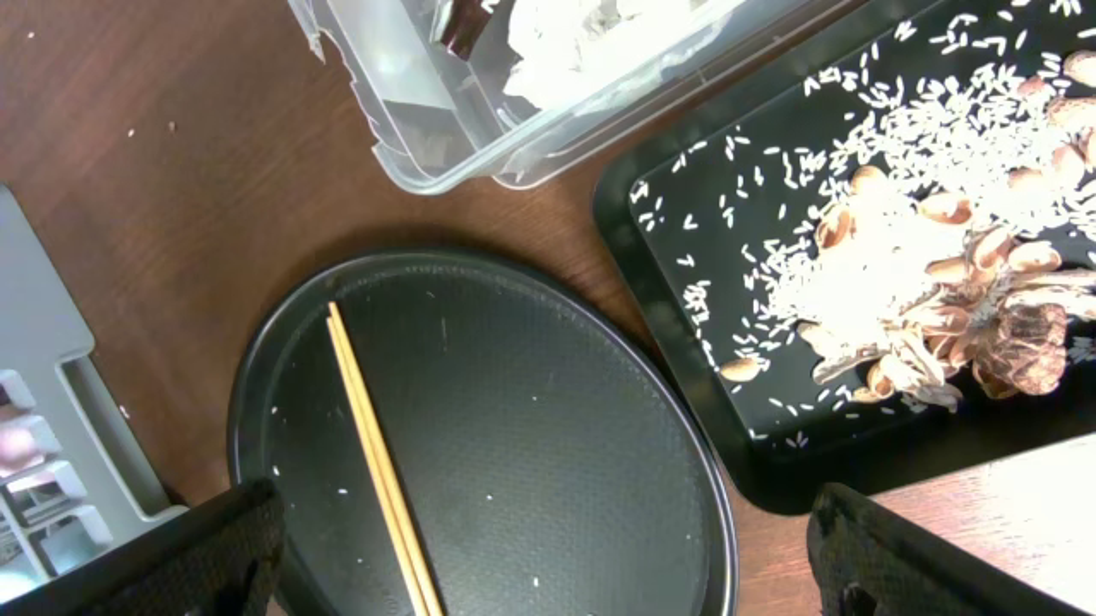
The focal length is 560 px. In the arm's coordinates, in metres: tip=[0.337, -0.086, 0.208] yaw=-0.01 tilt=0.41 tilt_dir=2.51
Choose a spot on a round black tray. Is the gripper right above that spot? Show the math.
Round black tray: pixel (565, 490)
Spot straight below the gripper: (681, 301)
Error right in the picture ≈ -0.062 m
Error up in the picture ≈ -0.123 m
Picture right, in the arm's axes = (cos(yaw), sin(yaw)) = (cos(-0.01), sin(-0.01)) = (1.000, -0.010)
Picture up, in the arm's axes = (-sin(yaw), cos(yaw)) = (0.010, 1.000)
Move = error right × picture right + error up × picture up = -0.062 × (1.000, -0.010) + (-0.123) × (0.010, 1.000) = (-0.063, -0.122) m
Target = tip + move = (0.337, -0.086) + (-0.063, -0.122) = (0.274, -0.208) m
Length of the move = √((-0.063)² + (-0.122)²) = 0.137 m
Lined up (within 0.02 m)? 0.137 ≥ 0.02, so no
